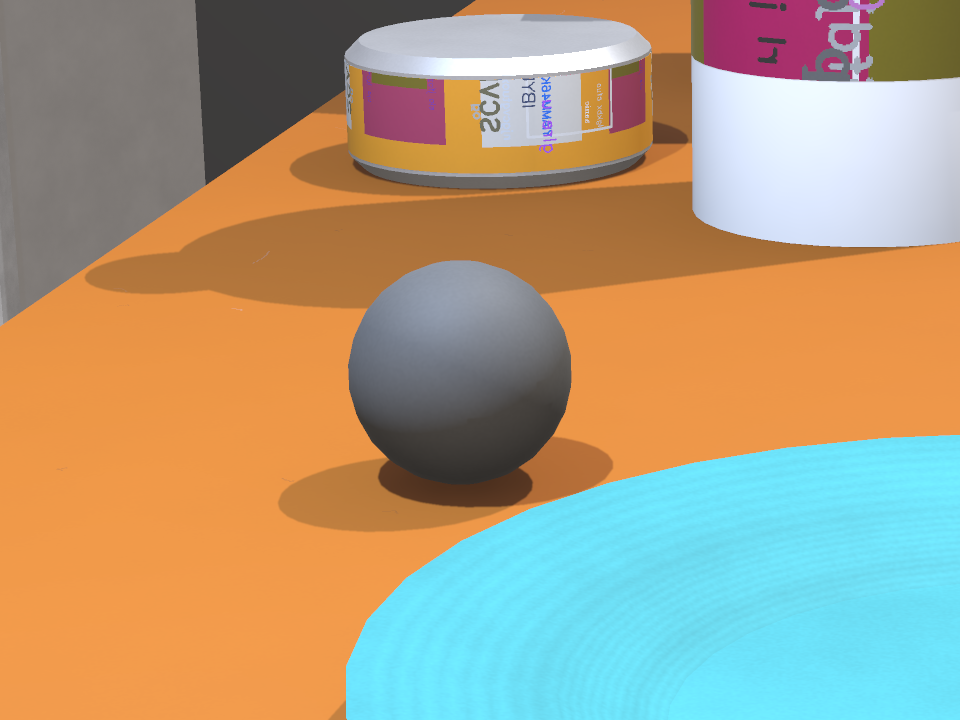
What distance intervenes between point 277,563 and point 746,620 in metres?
0.086

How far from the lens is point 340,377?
560 mm

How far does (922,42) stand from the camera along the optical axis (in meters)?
0.642

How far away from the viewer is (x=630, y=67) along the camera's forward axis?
2.420 ft

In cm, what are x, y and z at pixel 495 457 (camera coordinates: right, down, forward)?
(0.3, 1.7, 47.7)

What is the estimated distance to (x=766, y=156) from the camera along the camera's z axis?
660mm

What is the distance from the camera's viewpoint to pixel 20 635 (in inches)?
16.77

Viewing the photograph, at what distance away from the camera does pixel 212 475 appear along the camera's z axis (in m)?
0.500

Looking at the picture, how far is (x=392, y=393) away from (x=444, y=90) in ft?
0.857

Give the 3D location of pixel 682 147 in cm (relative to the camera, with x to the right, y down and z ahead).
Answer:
(5.7, -6.0, 77.7)

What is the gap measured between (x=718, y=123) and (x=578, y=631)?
29.8cm

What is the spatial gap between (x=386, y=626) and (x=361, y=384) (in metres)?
0.099

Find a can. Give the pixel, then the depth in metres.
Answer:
[499, 100], 0.721 metres

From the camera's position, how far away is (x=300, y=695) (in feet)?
1.311

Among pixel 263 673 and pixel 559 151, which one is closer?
pixel 263 673

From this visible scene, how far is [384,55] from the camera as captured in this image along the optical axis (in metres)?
0.735

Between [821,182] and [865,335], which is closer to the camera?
[865,335]
